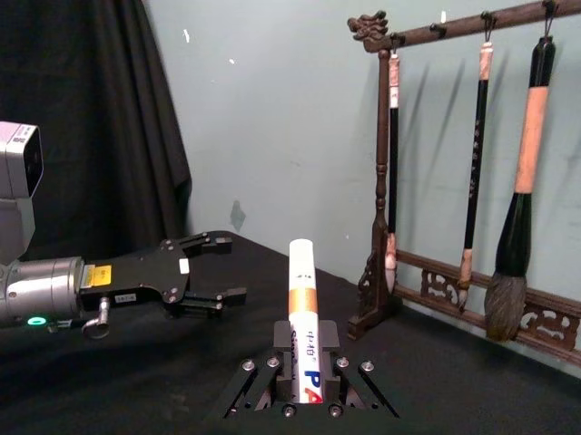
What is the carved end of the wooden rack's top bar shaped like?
An animal head, like a dragon's
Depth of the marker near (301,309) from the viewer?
Approximately 6.4 inches.
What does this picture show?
A gripper holds an upright white tube-like object over a black surface, with another robot gripper on the left and a wooden rack of hanging brushes on the right.
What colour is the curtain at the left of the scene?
The curtain is black.
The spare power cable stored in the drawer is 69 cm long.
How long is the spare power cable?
The spare power cable is 69 cm long.
